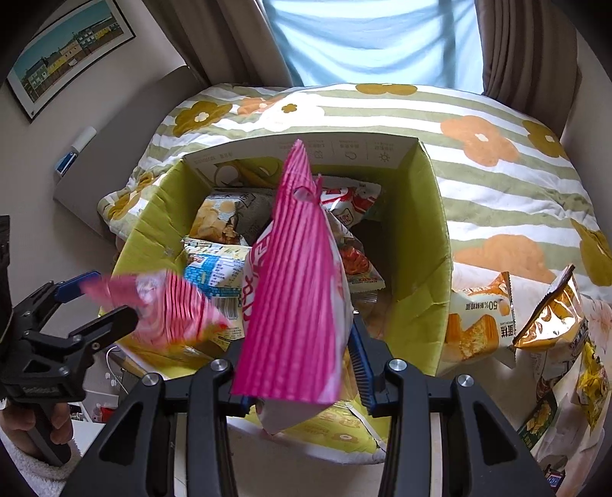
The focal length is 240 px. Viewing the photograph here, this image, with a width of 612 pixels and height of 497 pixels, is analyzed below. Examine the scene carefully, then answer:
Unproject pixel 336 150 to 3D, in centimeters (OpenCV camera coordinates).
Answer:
(2.9, -10.5, 20.6)

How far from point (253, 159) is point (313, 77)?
3.782 feet

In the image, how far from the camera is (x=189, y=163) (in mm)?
263

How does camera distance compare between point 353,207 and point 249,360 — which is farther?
point 353,207

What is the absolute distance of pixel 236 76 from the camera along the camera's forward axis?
38.99 inches

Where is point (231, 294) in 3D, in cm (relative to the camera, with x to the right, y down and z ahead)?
(-6.9, 3.0, 20.7)

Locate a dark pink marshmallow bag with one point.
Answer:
(295, 291)

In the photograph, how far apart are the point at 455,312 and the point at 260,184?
9.82 inches

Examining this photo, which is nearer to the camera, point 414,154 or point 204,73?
point 414,154

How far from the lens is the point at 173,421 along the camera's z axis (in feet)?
0.20

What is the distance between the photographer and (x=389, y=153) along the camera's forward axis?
18.7 centimetres

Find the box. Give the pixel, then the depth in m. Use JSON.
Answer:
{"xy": [432, 237], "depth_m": 0.138}

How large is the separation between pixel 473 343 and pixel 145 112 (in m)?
1.35

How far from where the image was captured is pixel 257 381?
0.202 ft

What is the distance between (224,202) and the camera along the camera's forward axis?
0.25 meters

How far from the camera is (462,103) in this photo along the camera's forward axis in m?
0.57

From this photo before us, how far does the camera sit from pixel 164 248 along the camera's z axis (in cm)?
26.2

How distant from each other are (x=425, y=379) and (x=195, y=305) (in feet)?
0.52
